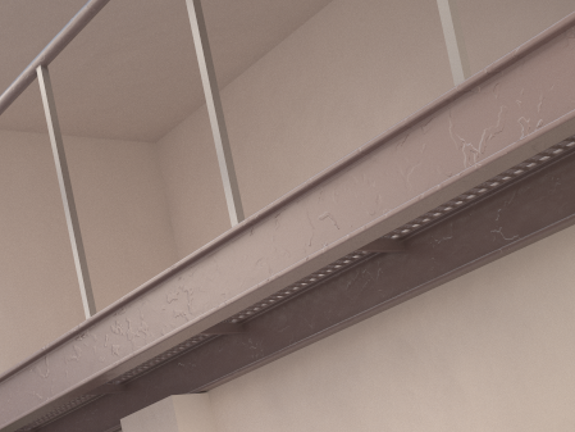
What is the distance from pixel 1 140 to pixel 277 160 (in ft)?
5.56

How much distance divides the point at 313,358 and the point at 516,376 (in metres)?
0.91

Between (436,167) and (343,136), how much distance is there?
3899 mm

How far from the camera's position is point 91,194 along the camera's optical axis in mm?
7718

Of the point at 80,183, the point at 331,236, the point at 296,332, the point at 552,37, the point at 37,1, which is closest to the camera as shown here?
the point at 552,37

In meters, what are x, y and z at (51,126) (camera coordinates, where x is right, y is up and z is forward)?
(-0.84, 0.31, 4.35)

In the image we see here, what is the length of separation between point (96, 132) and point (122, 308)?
399cm

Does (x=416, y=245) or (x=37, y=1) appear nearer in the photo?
(x=416, y=245)

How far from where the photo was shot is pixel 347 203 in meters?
3.21

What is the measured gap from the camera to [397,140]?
3.09 meters

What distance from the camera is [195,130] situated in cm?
790

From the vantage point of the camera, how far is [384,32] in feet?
22.0

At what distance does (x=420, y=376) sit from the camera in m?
3.91

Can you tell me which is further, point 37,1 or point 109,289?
point 109,289

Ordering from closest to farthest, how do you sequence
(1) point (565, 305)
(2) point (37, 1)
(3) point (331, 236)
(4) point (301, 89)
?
(3) point (331, 236)
(1) point (565, 305)
(2) point (37, 1)
(4) point (301, 89)

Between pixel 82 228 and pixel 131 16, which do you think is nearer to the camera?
pixel 131 16

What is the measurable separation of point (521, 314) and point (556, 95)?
104 centimetres

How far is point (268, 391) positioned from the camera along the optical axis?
448cm

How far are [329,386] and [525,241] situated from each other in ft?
3.21

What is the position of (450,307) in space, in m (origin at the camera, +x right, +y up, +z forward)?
(0.52, -0.29, 3.85)

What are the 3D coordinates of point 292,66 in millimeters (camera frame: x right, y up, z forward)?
(17, 813, 7224)

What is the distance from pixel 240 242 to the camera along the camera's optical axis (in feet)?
11.6

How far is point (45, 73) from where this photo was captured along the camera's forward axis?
441 cm
